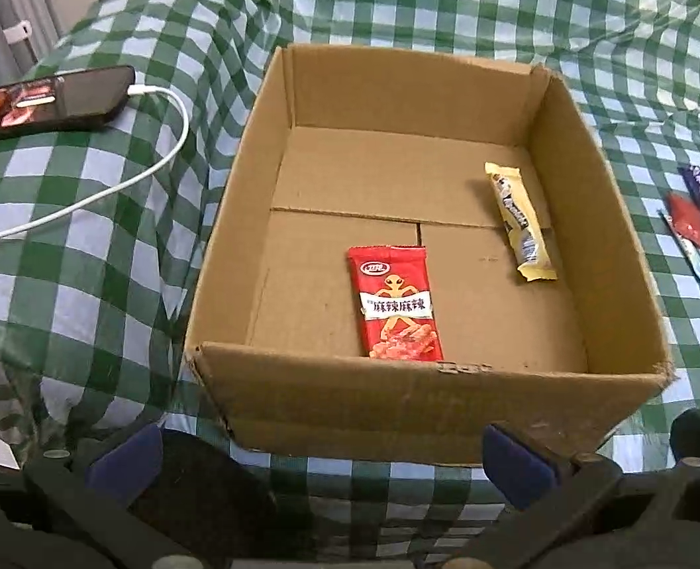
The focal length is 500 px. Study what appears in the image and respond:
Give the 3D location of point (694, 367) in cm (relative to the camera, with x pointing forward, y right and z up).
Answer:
(37.1, 32.2, -7.2)

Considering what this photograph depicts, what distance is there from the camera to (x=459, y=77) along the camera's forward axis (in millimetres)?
456

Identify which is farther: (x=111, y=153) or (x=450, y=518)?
(x=450, y=518)

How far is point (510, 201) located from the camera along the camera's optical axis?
418mm

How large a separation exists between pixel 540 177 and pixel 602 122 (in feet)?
0.752

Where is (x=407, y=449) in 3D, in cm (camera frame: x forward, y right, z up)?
(32.0, 4.0, -11.1)

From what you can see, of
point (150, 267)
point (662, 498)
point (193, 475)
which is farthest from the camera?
point (150, 267)

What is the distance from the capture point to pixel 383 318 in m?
0.365

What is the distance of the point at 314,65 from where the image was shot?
1.501 feet

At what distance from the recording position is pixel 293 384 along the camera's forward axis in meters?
0.259

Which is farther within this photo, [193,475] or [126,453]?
[193,475]

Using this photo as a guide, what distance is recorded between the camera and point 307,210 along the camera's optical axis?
440mm

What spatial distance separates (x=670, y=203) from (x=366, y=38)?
1.580 ft

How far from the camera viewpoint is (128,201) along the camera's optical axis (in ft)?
1.080

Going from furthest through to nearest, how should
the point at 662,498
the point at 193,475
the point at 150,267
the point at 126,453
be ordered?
the point at 150,267 > the point at 193,475 > the point at 126,453 > the point at 662,498

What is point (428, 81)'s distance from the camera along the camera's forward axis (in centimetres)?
46.4

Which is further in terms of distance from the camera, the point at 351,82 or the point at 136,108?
the point at 351,82

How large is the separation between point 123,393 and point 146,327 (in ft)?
0.180

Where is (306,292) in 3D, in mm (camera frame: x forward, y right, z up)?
(390, -35, -6)

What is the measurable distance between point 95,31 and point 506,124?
1.472ft

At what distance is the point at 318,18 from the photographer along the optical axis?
2.164 feet

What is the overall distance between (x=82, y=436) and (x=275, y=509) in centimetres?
16.0

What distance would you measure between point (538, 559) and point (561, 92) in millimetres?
466
